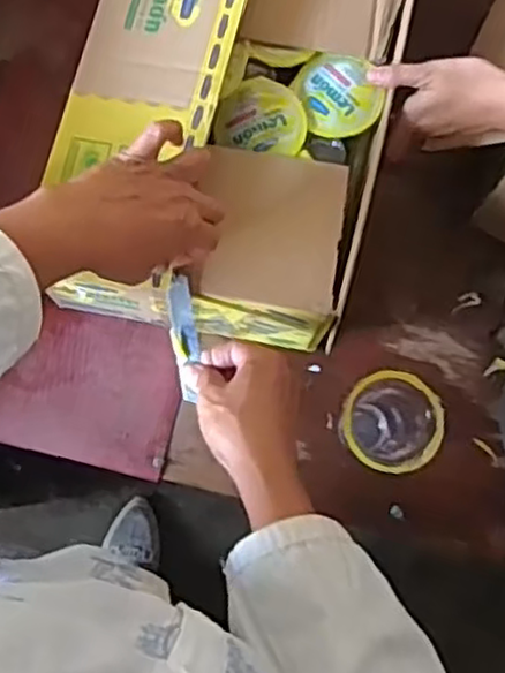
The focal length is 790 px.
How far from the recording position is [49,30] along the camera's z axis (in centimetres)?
75.0

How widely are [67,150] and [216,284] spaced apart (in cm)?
15.4

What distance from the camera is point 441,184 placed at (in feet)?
2.372

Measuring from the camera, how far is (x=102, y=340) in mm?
713

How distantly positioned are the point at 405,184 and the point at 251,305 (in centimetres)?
20.9

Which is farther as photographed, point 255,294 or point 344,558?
point 255,294

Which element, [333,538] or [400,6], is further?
[400,6]

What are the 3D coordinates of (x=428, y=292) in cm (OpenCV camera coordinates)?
(15.7, -4.2, 73.4)

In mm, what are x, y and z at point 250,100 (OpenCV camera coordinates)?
(-3, -187, 622)

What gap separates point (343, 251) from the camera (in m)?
0.603

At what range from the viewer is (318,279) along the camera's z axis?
1.943ft

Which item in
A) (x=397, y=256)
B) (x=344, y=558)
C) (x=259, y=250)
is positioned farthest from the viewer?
(x=397, y=256)

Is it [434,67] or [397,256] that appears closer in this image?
[434,67]

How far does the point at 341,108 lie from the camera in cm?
62.7

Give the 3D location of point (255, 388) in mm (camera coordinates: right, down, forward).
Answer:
(1, 33, 512)

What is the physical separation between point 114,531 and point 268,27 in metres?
0.909

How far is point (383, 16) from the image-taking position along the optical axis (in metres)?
0.635

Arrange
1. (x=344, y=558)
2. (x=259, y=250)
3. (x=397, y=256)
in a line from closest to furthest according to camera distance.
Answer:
(x=344, y=558) < (x=259, y=250) < (x=397, y=256)

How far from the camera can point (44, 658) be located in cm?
26.9

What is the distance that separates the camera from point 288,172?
600 mm

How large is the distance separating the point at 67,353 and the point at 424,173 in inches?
14.10

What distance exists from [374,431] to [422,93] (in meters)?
0.286

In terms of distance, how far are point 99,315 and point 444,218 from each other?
0.322 metres
